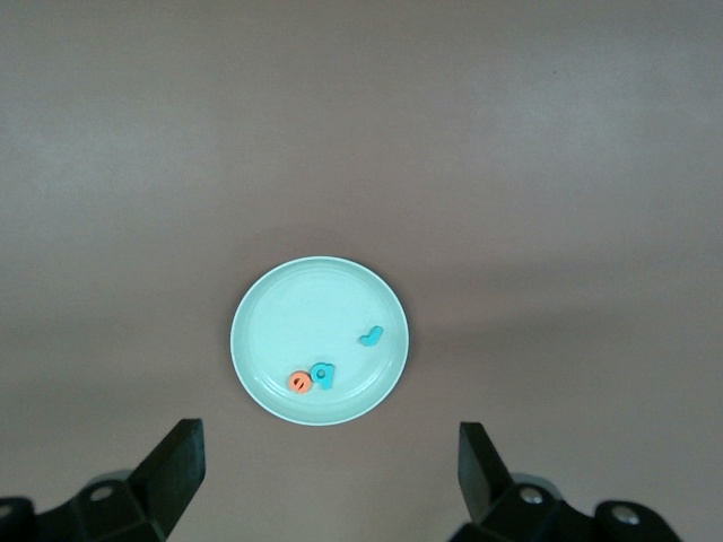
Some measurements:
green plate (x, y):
(304, 311)
